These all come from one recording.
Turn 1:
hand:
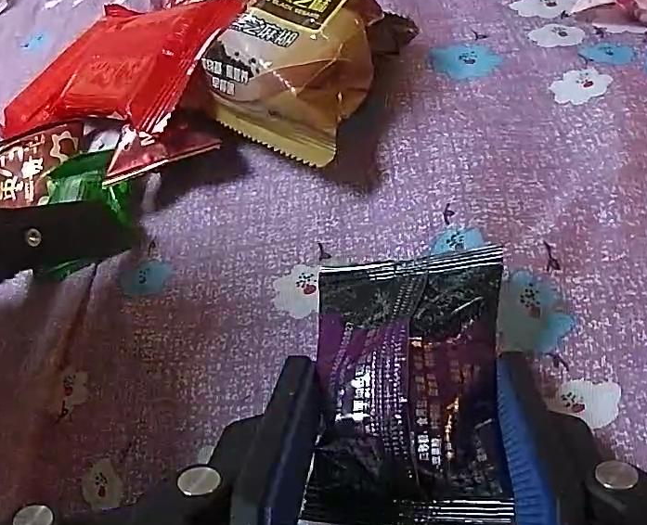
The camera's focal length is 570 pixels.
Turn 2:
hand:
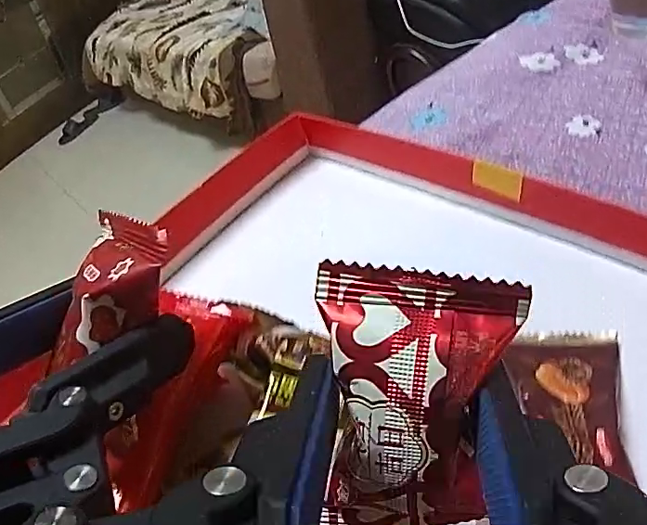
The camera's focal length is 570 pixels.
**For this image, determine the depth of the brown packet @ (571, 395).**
About 17.3 centimetres from the camera.

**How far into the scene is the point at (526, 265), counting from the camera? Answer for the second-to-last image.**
It's about 13.6 centimetres away.

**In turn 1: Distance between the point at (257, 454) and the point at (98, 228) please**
Just about 11.6 centimetres.

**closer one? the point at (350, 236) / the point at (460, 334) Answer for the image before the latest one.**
I'd say the point at (460, 334).

